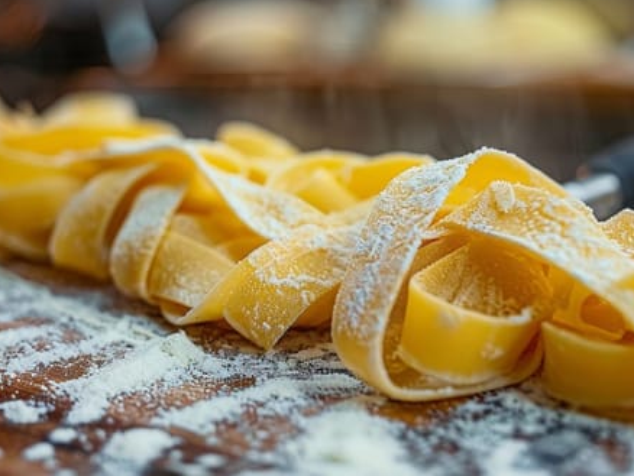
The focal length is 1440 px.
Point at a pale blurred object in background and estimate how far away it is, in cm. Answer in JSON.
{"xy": [495, 34], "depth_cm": 111.6}
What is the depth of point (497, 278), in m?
0.52
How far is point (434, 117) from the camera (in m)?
0.99
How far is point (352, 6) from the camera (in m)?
1.22
